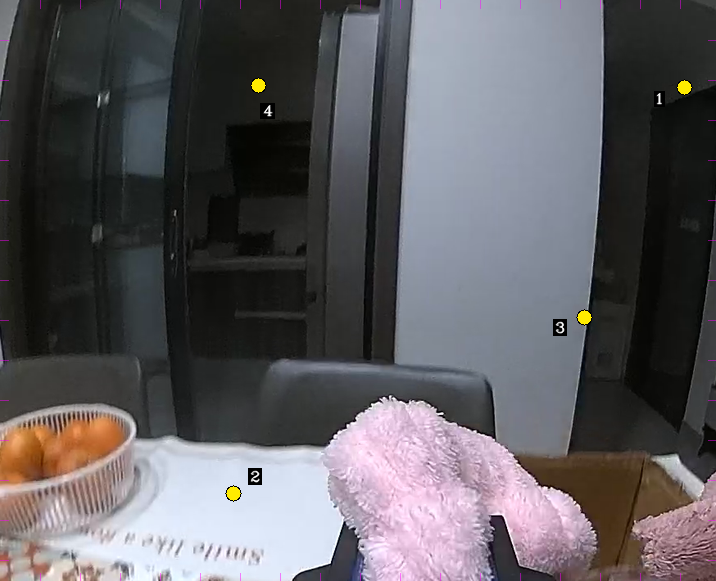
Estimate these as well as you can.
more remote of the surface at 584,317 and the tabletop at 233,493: The surface at 584,317
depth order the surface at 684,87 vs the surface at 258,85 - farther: The surface at 258,85
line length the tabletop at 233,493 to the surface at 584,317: 1.22 metres
